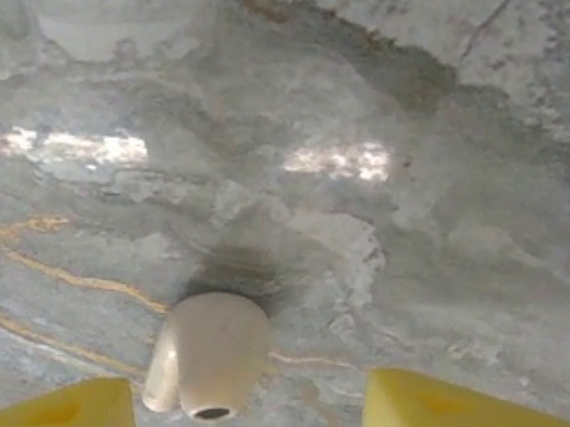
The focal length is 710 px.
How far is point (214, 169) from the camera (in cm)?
9.8
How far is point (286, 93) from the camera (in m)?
0.091
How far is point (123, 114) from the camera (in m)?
0.097
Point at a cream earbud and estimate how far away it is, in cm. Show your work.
Position in the image: (212, 346)
Edges: (194, 418), (225, 294)
Size in the image = √((225 - 194)² + (418 - 294)²) = 128 px
Real size ≈ 1.8 cm
Depth = focal length · real size / size in the image = 710 · 1.8 / 128 = 10.0 cm
